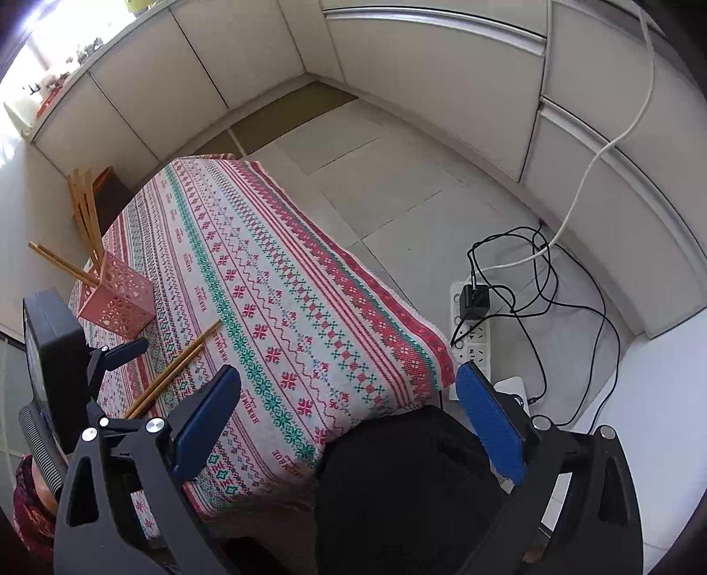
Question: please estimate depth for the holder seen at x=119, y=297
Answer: Close to 246 mm.

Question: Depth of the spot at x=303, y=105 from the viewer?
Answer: It's roughly 956 mm from the lens.

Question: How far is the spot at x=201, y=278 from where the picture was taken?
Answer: About 307 mm from the camera.

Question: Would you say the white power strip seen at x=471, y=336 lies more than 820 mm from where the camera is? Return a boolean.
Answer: False

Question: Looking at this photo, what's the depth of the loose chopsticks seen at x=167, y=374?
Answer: It's 261 mm away.

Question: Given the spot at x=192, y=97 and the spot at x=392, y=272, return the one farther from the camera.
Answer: The spot at x=192, y=97 is farther.

